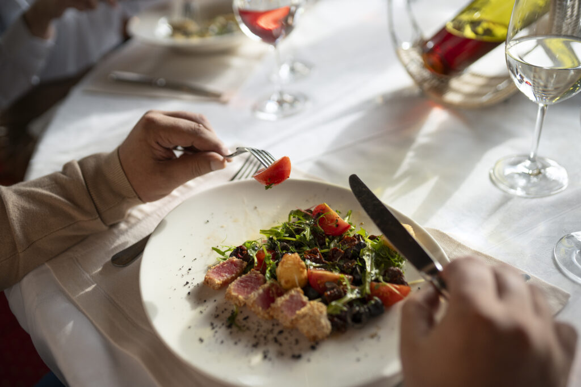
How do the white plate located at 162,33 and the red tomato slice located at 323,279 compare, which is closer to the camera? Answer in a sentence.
For the white plate located at 162,33 versus the red tomato slice located at 323,279, closer to the camera is the red tomato slice.
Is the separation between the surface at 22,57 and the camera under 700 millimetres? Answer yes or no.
No
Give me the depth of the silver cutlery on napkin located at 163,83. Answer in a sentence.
Relative to the camera, the silver cutlery on napkin located at 163,83 sits at a depth of 1093 millimetres.
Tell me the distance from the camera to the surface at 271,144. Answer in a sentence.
Measured from the camera, the surface at 271,144 is 943 millimetres away.
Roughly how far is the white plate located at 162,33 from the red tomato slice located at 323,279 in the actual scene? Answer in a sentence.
The estimated distance from the red tomato slice located at 323,279 to the white plate located at 162,33 is 740 millimetres.
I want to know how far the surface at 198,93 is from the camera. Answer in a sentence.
From the look of it, the surface at 198,93 is 1076 millimetres from the camera.
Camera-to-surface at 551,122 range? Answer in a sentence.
The distance between the lens and the surface at 551,122 is 906 millimetres.
